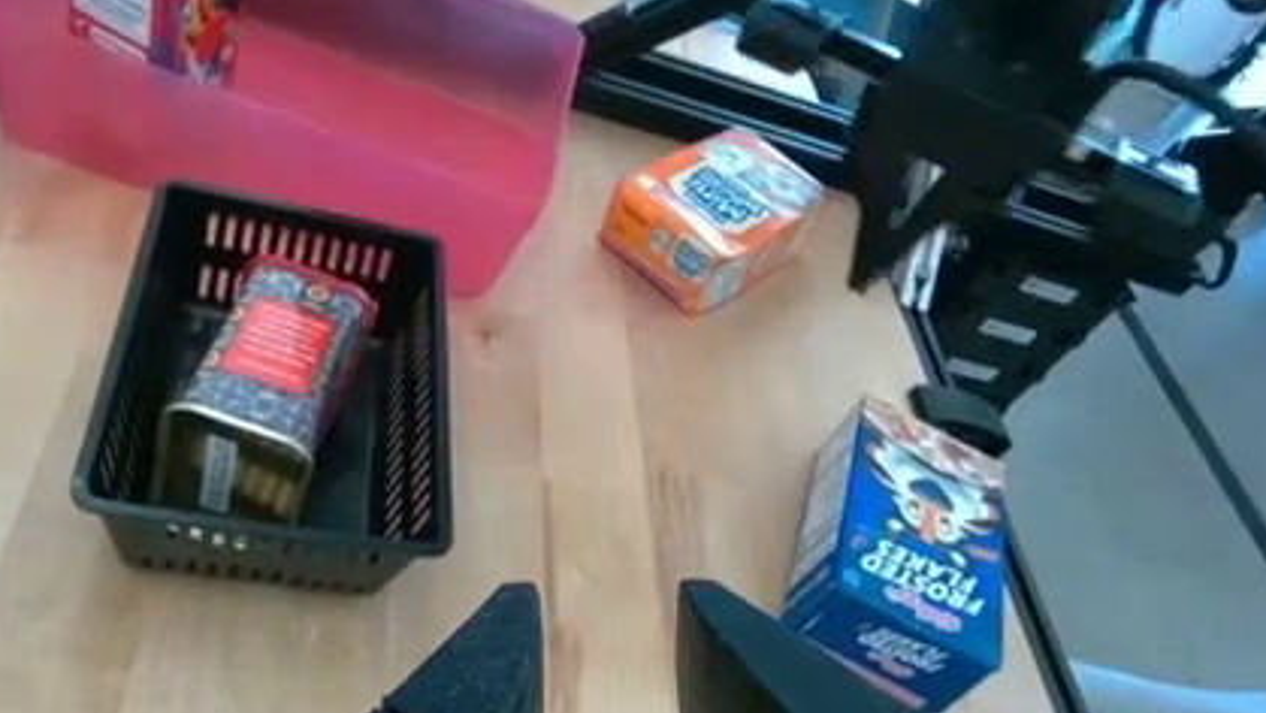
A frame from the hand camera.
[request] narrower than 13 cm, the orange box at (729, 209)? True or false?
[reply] True.
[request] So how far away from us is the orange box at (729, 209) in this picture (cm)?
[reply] 50.2 cm.
